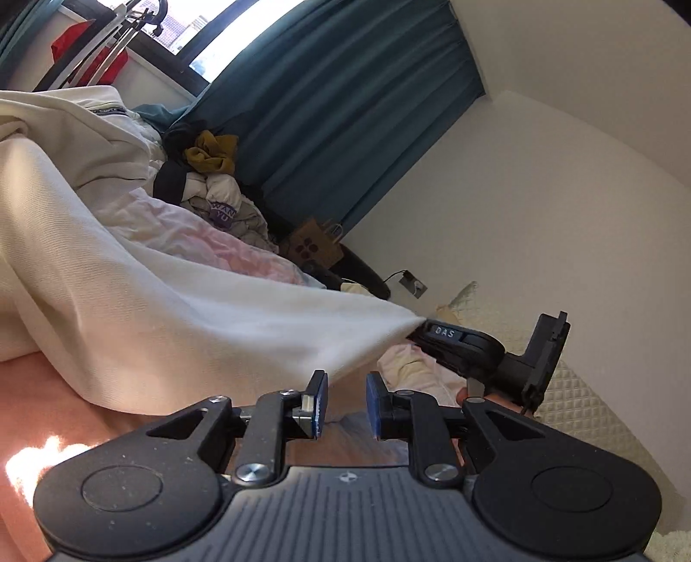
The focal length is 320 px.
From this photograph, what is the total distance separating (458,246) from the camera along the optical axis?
1.833 meters

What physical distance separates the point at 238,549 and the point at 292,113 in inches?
72.13

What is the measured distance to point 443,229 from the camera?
1926mm

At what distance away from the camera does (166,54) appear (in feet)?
3.324

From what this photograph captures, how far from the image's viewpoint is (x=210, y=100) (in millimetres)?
1136

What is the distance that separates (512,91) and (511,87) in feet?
0.142

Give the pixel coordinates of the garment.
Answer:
(182, 311)

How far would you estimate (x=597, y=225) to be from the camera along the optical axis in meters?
1.394

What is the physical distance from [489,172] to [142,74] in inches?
81.92

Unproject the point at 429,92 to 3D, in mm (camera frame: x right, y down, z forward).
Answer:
(546, -1440, 1851)

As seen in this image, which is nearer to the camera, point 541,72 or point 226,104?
point 226,104

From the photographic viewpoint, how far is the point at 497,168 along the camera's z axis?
6.038ft

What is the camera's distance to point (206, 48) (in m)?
1.144

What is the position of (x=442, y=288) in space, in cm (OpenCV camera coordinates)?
(52.5, -7.2, 180.7)

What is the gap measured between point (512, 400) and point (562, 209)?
1.767 metres

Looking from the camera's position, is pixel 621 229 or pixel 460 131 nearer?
pixel 621 229

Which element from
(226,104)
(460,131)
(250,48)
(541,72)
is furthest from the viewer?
(460,131)

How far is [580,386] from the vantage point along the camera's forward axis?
46.05 inches
